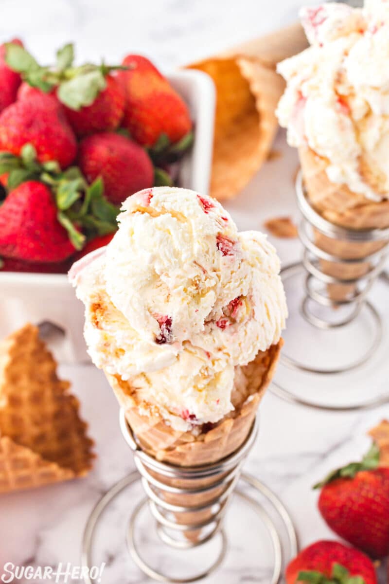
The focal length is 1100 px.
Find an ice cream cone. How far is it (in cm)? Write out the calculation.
Location: (199, 443)
Edges: (159, 480), (281, 341)
Size in pixels = √((281 − 159)² + (480 − 341)²) = 185 px
True size ≈ 6.3 cm
Distance from the camera = focal length × true size / size in pixels = 1100 × 6.3 / 185 = 37.5 cm
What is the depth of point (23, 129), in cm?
50.9
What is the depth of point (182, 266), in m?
0.340
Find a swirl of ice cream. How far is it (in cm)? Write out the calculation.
Location: (180, 302)
Edges: (169, 189), (192, 425)
Size in pixels = √((192 − 169)² + (425 − 189)²) = 237 px
True size ≈ 7.6 cm
Distance from the camera = focal length × true size / size in pixels = 1100 × 7.6 / 237 = 35.3 cm
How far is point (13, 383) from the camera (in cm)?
47.5
